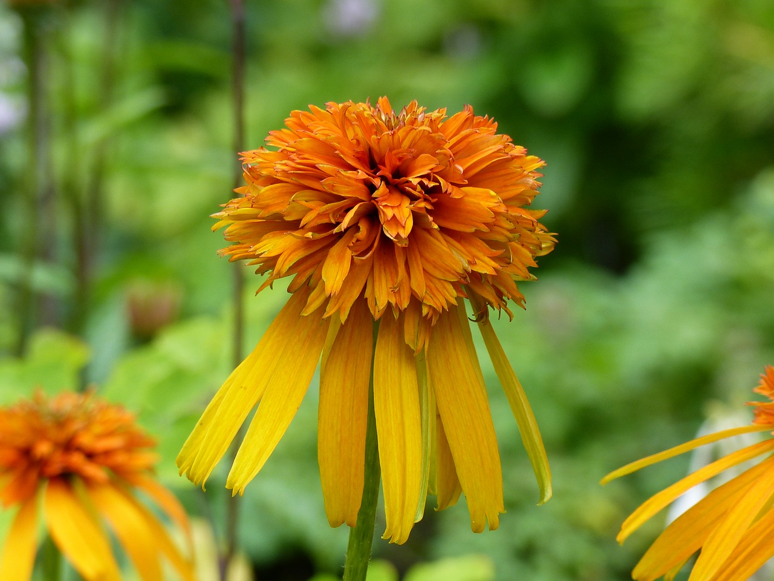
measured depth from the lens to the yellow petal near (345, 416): 21.9 centimeters
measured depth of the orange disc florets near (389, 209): 22.2 centimeters
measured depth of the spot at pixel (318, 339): 22.8 centimeters
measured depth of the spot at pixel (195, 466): 22.1 centimeters
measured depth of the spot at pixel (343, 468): 21.7 centimeters
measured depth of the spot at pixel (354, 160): 22.8 centimeters
